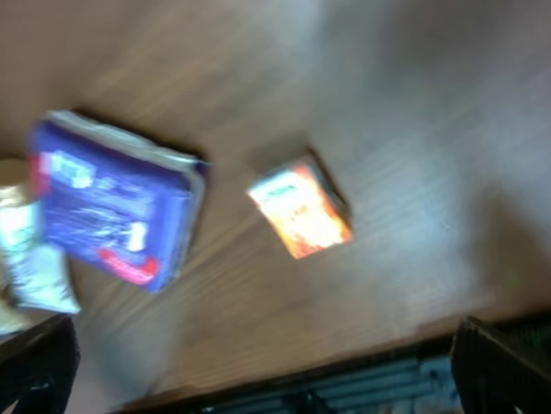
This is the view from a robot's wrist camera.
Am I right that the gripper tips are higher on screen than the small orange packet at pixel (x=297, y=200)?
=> no
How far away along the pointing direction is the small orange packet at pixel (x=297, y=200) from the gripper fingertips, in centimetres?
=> 19.6
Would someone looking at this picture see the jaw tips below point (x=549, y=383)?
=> no
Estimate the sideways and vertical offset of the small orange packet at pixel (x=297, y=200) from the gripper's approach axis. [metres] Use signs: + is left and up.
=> [-0.025, -0.059]
